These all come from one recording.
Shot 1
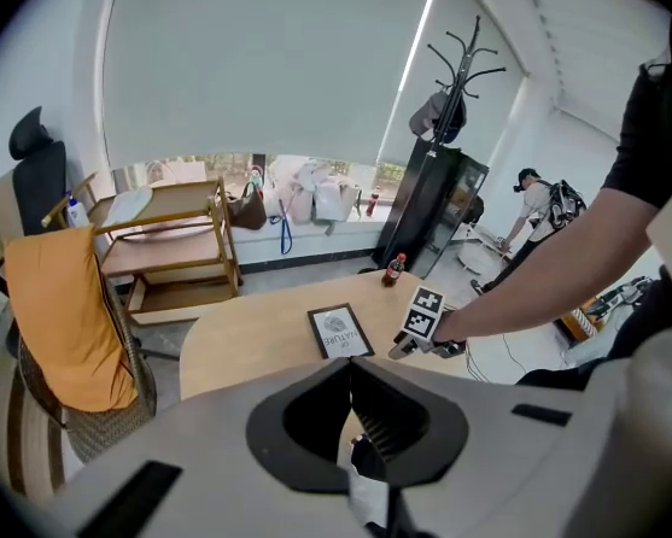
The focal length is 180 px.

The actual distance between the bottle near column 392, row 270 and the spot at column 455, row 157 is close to 773 millimetres.
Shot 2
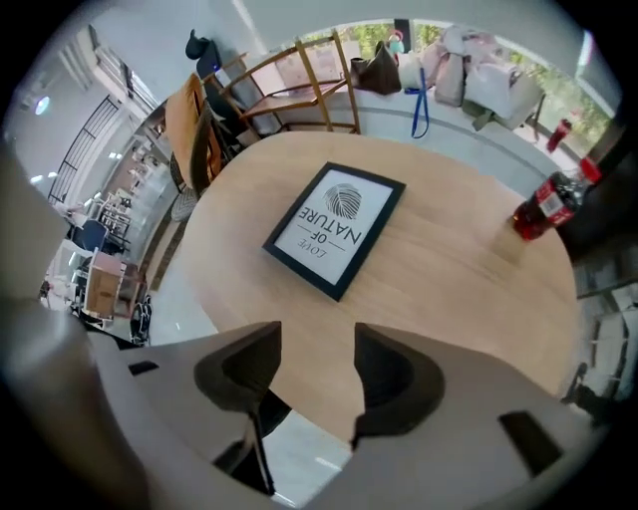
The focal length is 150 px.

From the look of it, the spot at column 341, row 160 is 274 millimetres from the camera.
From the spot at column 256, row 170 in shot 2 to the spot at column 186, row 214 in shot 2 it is 499 millimetres.
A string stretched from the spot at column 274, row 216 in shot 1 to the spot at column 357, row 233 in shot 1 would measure 632 millimetres.
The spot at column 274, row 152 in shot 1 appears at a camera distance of 936 millimetres.
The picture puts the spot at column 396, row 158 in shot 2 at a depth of 240 millimetres.
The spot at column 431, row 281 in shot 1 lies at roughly 1580 millimetres from the camera.
